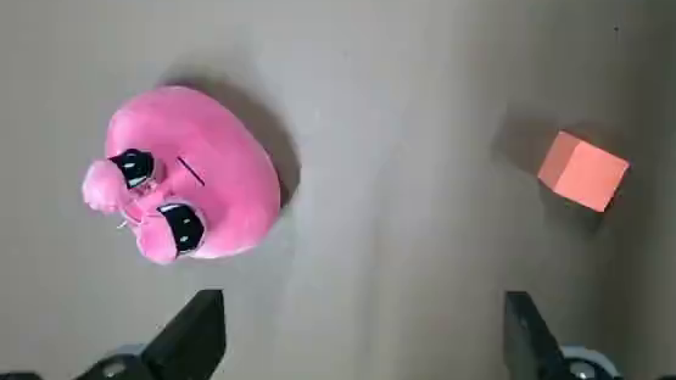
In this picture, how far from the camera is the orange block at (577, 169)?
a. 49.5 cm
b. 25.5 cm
a.
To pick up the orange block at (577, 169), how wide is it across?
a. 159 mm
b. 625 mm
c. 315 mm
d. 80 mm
d.
